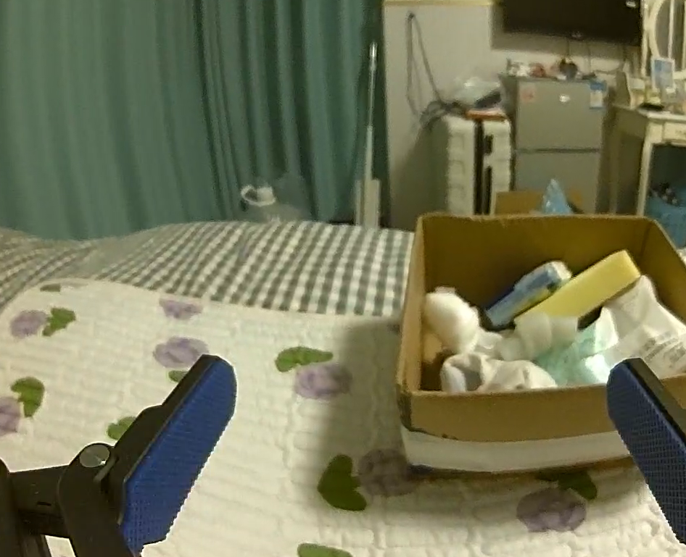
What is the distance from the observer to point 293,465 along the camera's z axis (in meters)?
0.309

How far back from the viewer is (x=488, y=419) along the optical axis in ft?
0.769

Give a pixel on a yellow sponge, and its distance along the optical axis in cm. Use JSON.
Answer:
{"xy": [597, 287], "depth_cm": 30.9}

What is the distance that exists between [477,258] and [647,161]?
1723 millimetres

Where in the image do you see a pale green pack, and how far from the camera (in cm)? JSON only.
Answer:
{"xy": [576, 359], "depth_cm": 28.7}

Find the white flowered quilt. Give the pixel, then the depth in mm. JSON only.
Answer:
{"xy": [191, 327], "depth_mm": 399}

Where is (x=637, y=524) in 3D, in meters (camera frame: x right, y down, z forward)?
(0.196, 0.183, 0.231)

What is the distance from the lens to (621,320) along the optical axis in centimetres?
29.0

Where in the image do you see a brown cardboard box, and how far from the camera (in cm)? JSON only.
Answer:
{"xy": [568, 410], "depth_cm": 22.4}

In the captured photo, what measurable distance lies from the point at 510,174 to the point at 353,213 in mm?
863

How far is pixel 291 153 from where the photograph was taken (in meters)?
2.211

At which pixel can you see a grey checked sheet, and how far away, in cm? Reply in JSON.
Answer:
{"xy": [249, 254], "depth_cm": 54.3}

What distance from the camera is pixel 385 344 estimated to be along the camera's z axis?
1.340ft

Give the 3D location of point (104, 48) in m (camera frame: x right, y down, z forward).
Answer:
(-0.857, -0.742, 1.228)

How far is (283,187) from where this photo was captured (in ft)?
7.006

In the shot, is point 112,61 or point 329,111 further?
point 329,111

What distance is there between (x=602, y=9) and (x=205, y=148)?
209.8cm

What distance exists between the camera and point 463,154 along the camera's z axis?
65.81 inches

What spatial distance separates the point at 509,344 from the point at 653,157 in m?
2.138

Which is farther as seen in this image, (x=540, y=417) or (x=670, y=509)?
(x=540, y=417)

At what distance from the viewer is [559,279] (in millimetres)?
333

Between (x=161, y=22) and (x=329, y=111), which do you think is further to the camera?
(x=329, y=111)

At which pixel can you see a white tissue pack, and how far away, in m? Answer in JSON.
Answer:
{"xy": [670, 337], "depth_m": 0.250}
